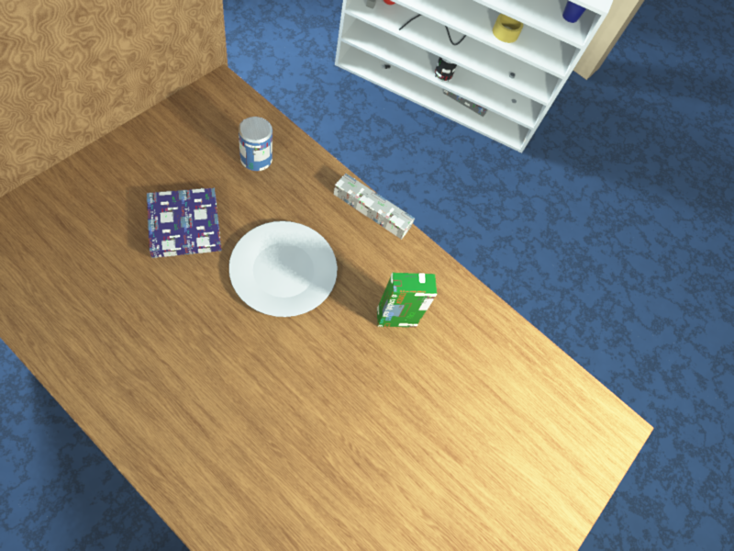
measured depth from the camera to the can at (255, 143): 1.26 m
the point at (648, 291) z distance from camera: 2.12 m
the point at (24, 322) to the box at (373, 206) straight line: 0.75 m
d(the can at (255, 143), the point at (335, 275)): 0.34 m
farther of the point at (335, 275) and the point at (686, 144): the point at (686, 144)
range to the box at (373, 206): 1.31 m
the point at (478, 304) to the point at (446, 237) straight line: 0.84 m
